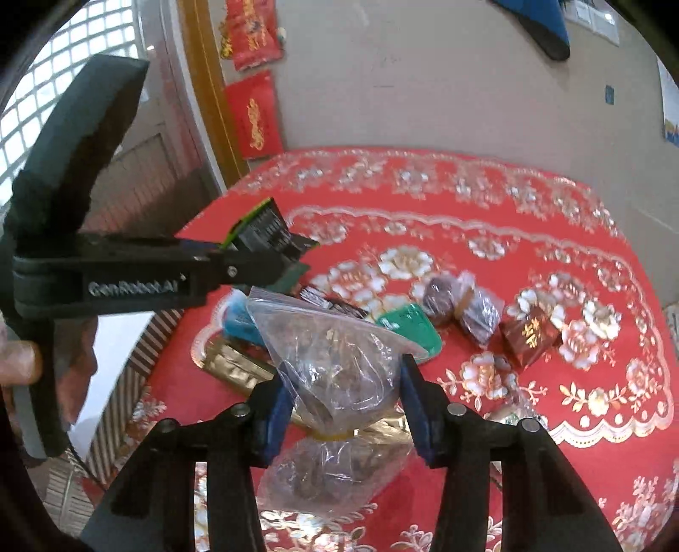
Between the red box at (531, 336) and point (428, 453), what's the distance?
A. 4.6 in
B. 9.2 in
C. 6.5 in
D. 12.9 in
C. 6.5 in

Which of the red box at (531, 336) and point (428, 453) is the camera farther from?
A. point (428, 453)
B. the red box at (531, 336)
B. the red box at (531, 336)

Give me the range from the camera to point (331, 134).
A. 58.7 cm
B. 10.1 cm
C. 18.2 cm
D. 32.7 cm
A. 58.7 cm

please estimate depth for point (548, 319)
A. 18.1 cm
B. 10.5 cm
A. 18.1 cm

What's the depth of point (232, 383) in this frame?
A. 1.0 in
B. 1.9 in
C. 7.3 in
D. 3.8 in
C. 7.3 in

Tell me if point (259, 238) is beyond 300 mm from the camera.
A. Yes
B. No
B. No

